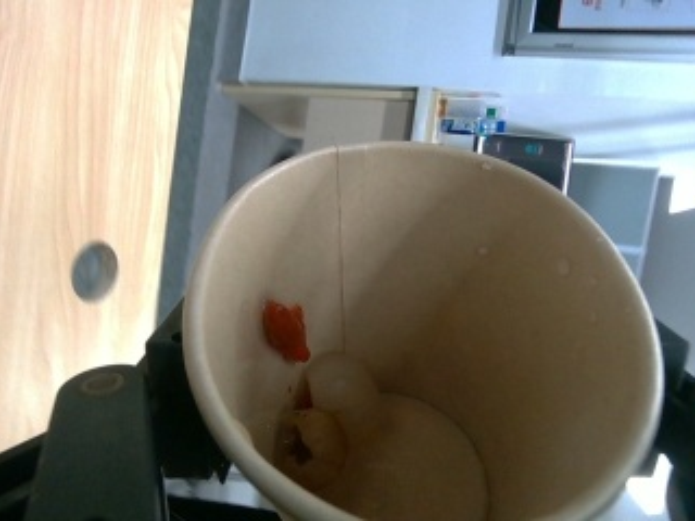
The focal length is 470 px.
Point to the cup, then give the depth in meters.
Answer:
(500, 315), 0.107 meters

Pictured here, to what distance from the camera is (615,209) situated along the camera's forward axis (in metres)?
1.99

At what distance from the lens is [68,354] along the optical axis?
0.37 meters

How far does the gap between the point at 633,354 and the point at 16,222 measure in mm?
359

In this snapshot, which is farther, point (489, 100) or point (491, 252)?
point (489, 100)

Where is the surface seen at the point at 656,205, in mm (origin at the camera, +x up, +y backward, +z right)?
(240, -2017, 1343)

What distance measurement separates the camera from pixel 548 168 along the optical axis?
5.717 ft

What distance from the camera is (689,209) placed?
1.98 meters

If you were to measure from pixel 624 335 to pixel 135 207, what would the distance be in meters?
0.42

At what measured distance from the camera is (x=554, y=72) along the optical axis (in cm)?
132.5

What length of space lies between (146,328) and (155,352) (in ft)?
1.38

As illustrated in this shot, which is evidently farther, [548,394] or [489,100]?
[489,100]

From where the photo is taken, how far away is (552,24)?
4.295 feet

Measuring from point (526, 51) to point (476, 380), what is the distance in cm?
144.6

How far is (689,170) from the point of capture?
6.267 feet

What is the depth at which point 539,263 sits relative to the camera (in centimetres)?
9.3

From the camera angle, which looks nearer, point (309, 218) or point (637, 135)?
point (309, 218)

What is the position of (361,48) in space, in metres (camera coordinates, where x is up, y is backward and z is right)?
(0.660, -1.465, 0.045)
